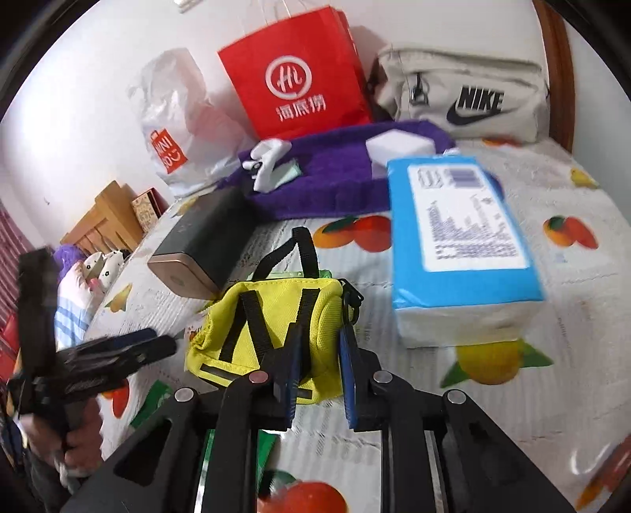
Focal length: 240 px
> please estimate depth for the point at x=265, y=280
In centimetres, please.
15.1 cm
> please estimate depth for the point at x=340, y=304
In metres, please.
0.129 m
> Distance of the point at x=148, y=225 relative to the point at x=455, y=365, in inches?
40.8 in
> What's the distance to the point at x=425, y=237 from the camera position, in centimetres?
13.0 cm
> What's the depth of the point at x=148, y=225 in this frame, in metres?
0.779 m
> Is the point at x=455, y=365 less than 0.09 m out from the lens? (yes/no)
no
